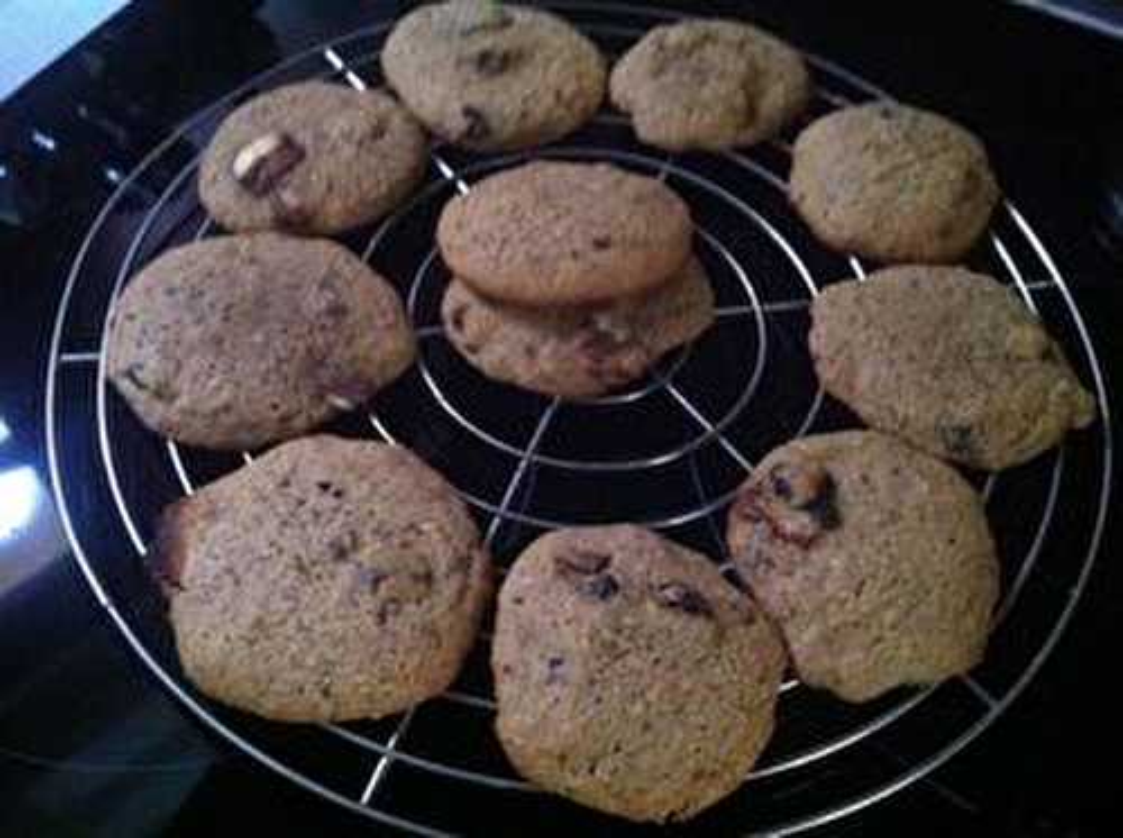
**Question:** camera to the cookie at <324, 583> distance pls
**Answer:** I'd estimate 0.486 m.

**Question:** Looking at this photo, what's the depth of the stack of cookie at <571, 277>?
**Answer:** 0.525 m from the camera.

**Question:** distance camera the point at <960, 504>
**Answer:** The depth is 0.506 m.

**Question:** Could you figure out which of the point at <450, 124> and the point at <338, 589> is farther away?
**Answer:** Probably the point at <450, 124>.

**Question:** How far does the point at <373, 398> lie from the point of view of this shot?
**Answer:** Its depth is about 0.542 m.

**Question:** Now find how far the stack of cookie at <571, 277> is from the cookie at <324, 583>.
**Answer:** ~0.109 m

